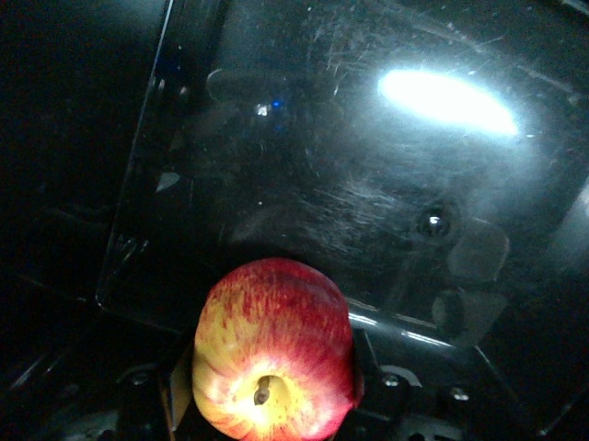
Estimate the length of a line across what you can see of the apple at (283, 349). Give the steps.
Physical size ≈ 6.1 cm
Edges: (193, 349), (352, 349)
Size in the image = 352 - 193 = 159 px
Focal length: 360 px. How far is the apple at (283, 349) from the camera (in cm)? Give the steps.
Depth = focal length * physical size / size in the image = 360 * 6.1 / 159 = 13.8 cm
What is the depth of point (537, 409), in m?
0.23
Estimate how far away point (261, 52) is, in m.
0.15
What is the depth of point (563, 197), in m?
0.18
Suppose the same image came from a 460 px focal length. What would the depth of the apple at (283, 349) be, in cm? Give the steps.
Depth = focal length * physical size / size in the image = 460 * 6.1 / 159 = 17.6 cm
